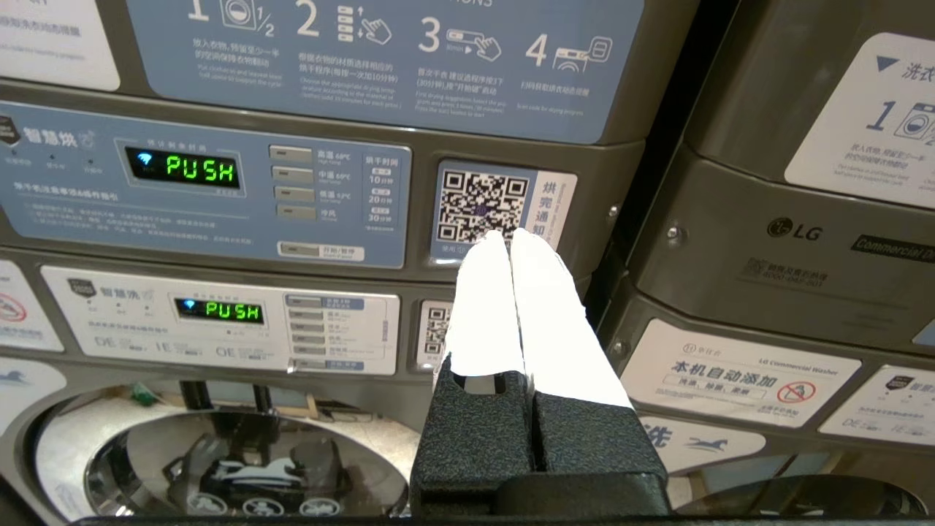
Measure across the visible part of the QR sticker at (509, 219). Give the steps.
Physical size ~ 10.0 cm
Edge pixels: (434, 211), (563, 226)
Size in the image = sqrt((563 - 434)**2 + (226 - 211)**2) = 130 px
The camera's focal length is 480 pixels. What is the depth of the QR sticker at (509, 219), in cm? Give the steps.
Depth = focal length * physical size / size in the image = 480 * 10.0 / 130 = 36.9 cm
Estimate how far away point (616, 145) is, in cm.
33.4
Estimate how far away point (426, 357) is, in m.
0.46
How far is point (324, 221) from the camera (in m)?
0.34
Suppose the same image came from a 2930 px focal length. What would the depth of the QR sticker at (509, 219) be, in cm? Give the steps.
Depth = focal length * physical size / size in the image = 2930 * 10.0 / 130 = 225.4 cm
